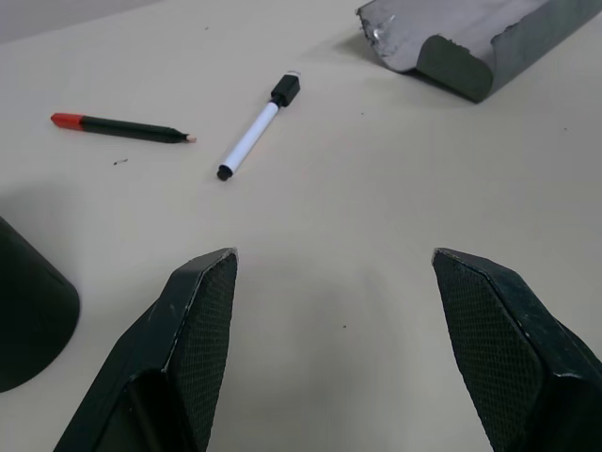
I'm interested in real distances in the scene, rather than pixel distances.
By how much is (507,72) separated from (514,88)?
0.52 inches

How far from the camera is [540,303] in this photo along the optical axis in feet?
0.223

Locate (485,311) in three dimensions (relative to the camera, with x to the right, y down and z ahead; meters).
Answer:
(0.037, 0.017, 0.074)

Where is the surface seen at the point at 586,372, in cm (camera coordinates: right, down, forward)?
(4.4, 2.2, 5.7)

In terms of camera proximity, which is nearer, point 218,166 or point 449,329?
point 449,329

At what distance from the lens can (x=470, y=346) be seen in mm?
81

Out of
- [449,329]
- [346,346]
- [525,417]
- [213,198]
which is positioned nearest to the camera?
[525,417]

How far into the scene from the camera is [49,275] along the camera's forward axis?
0.169m

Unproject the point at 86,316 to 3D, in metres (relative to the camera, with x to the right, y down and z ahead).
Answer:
(-0.105, 0.044, 0.180)

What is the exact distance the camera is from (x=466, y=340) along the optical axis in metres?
0.083

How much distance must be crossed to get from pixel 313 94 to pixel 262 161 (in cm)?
7.4

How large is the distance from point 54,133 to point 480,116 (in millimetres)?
309

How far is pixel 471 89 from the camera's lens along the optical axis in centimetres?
23.2

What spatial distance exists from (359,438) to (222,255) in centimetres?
6.2

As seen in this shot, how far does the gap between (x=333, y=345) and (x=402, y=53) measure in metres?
0.240

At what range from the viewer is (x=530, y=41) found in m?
0.236

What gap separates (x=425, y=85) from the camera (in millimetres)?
260

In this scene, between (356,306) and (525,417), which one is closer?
(525,417)

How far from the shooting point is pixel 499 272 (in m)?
0.077

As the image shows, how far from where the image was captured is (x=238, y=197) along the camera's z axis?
0.214 m

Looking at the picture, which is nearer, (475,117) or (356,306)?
(356,306)

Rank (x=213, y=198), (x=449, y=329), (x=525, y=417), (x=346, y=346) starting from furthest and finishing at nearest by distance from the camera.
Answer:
(x=213, y=198), (x=346, y=346), (x=449, y=329), (x=525, y=417)

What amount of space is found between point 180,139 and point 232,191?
0.217 ft
